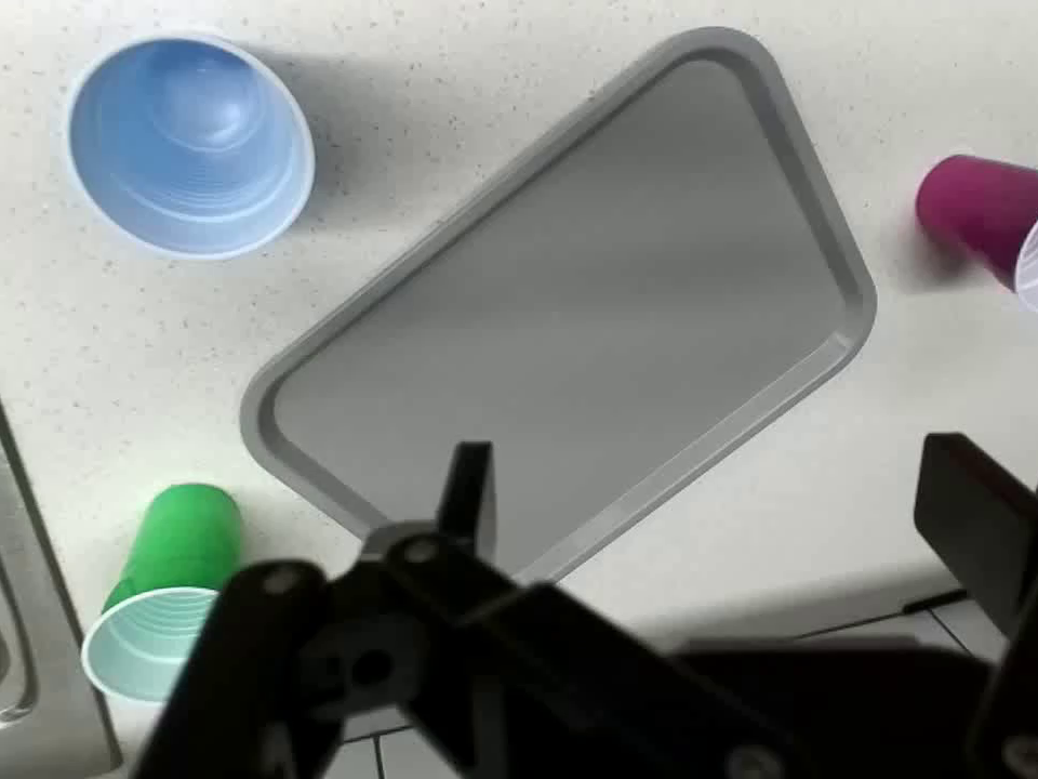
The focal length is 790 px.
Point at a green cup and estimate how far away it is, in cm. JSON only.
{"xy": [184, 555], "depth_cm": 45.4}
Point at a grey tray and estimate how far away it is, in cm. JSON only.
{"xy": [625, 306], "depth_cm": 55.7}
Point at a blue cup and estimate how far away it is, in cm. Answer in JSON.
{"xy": [193, 153], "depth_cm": 41.6}
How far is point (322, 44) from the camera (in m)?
0.420
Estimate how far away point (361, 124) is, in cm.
44.5
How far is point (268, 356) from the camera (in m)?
0.498
